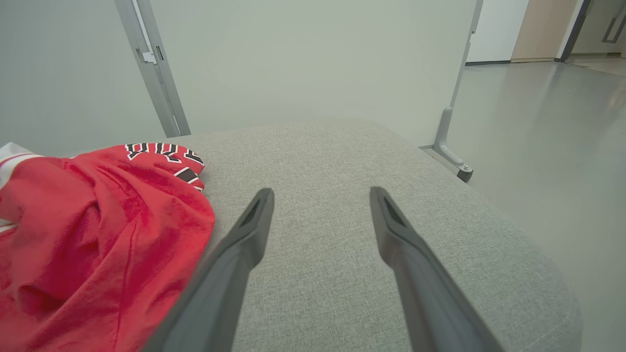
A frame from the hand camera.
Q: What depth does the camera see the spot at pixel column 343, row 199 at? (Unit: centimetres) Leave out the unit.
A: 27.8
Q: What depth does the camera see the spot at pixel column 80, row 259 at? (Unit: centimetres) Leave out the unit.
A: 16.4
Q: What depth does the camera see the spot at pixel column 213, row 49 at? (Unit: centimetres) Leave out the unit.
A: 61.7
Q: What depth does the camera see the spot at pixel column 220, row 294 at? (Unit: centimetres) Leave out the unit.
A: 6.5
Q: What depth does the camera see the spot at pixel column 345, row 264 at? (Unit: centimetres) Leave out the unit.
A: 21.2
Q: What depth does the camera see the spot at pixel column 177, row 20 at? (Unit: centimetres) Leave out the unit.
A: 56.5
